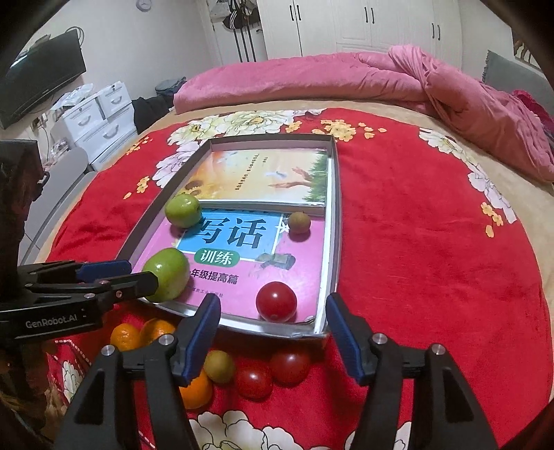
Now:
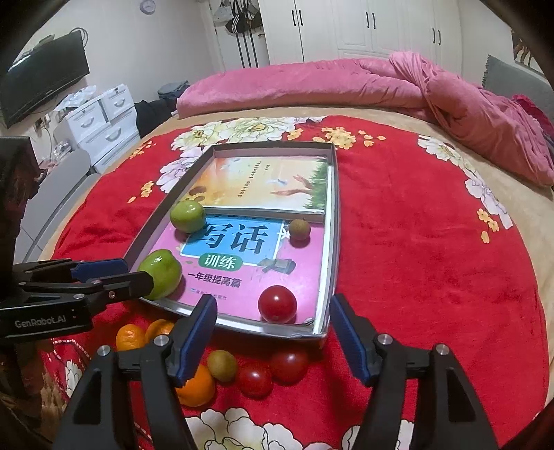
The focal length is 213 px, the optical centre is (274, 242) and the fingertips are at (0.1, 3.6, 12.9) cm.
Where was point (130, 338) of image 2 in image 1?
[125, 338]
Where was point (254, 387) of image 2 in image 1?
[253, 389]
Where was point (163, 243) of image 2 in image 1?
[158, 240]
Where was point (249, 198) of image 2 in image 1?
[246, 191]
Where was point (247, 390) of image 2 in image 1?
[245, 392]
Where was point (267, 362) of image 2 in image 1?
[267, 363]
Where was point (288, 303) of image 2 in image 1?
[287, 301]
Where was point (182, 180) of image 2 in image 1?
[178, 174]
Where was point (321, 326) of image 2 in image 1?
[322, 325]
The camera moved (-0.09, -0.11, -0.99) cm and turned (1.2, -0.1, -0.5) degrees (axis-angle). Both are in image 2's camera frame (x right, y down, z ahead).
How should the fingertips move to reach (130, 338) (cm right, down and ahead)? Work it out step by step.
Match in image 1: (125, 338)
Lens distortion: too large to triangulate
Estimated depth ≈ 15.6 cm
Right of the camera ≈ -14.0 cm
Down from the camera ≈ 9.4 cm
Offset = (right, down, depth) - fingertips = (-14.0, 9.4, 15.6) - (0.1, 3.6, 12.9) = (-14.1, 5.8, 2.7) cm
Between the fingers? no
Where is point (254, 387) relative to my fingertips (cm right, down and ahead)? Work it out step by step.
Match in image 1: (253, 389)
Lens distortion: too large to triangulate
Estimated depth ≈ 13.2 cm
Right of the camera ≈ -1.5 cm
Down from the camera ≈ 10.9 cm
Offset = (right, down, depth) - fingertips = (-1.5, 10.9, 13.2) - (0.1, 3.6, 12.9) = (-1.6, 7.3, 0.3) cm
Between the fingers? no
